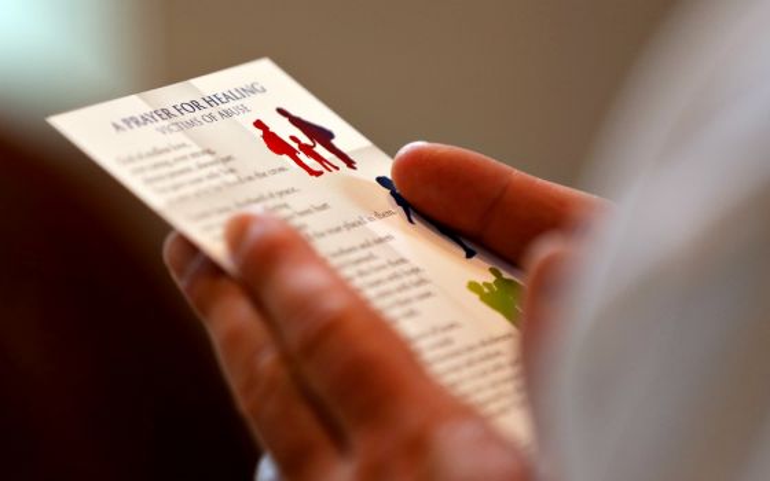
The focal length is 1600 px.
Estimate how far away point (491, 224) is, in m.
0.51
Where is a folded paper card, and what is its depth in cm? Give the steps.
Pixel: (321, 199)
Edge pixels: (127, 96), (514, 348)
Size in pixels = √((514 - 127)² + (348 - 96)²) = 462 px
Physical size ≈ 14.0 cm
Depth = focal length · physical size / size in pixels = 1600 · 14.0 / 462 = 48.5 cm
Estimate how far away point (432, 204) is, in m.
0.51
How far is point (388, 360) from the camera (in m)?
0.39
